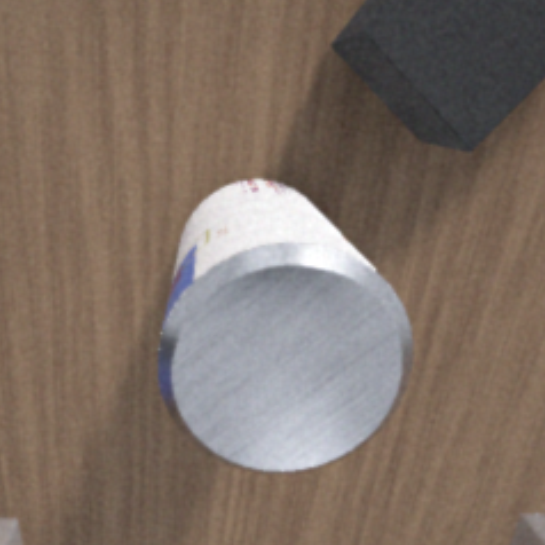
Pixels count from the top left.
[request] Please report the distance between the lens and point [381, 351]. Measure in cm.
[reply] 14.2 cm
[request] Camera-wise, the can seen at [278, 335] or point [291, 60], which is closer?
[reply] the can seen at [278, 335]
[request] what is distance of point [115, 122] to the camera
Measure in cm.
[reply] 23.7 cm
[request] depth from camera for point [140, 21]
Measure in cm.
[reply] 23.0 cm
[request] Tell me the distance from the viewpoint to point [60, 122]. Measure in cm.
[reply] 23.4 cm
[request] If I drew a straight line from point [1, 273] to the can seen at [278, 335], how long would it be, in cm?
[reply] 16.7 cm
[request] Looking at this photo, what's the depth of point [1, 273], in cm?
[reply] 24.7 cm
